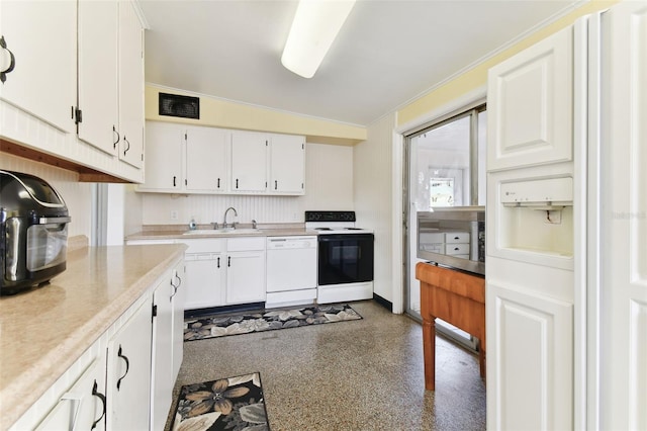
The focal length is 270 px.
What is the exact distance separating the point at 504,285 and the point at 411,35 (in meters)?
1.76

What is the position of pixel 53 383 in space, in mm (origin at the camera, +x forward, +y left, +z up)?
(483, 476, -296)

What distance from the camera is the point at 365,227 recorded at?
3.88 meters

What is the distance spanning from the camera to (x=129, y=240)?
8.78 feet

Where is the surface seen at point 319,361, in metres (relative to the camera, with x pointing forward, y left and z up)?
(2.20, 0.03, -1.17)

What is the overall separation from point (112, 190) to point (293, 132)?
2074mm

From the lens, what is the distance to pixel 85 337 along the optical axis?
0.59 meters

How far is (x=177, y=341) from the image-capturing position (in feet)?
5.76

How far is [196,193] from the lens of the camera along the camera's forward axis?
10.9 ft

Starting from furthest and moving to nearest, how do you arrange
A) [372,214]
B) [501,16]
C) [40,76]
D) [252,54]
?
[372,214]
[252,54]
[501,16]
[40,76]

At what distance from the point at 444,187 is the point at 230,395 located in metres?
2.47

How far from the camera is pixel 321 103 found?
3.22 meters

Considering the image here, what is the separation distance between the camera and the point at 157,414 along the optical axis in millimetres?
1245

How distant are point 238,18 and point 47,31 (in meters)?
1.39

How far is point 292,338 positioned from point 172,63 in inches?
111

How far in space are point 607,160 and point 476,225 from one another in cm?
76

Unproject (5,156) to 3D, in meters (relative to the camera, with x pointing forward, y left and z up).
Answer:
(1.14, 1.32, 0.25)

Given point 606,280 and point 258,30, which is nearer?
point 606,280

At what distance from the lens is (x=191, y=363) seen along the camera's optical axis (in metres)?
2.14

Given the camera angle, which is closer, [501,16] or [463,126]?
[501,16]

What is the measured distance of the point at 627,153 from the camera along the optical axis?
812mm

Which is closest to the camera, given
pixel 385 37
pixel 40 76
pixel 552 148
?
pixel 40 76
